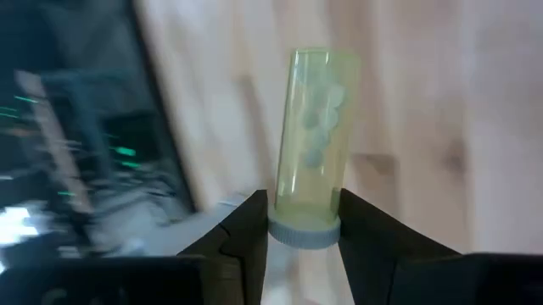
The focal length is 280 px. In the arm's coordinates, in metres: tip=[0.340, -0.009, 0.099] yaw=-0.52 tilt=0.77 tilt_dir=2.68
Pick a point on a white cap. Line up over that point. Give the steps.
White cap: at (304, 232)
Where the gripper would land: (404, 138)
Offset right in the picture ≈ 0.017 m, ignoring height (the point only appears left of the landing spot because of the viewpoint)
Offset up in the picture ≈ 0.006 m, ignoring height (the point only appears below the landing spot because of the viewpoint)
Picture right, in the arm's axes = (cos(yaw), sin(yaw)) = (cos(-0.52), sin(-0.52)) = (0.868, -0.497)
Picture up, in the arm's axes = (-sin(yaw), cos(yaw)) = (0.497, 0.868)
Move = offset right · picture right + offset up · picture up = 0.017 · (0.868, -0.497) + 0.006 · (0.497, 0.868) = (0.018, -0.003) m
New position = tip + move = (0.340, -0.009) + (0.018, -0.003) = (0.358, -0.012) m
Length of the move = √(0.018² + (-0.003)²) = 0.018 m
Already lined up (within 0.02 m)? 0.018 < 0.02, so yes
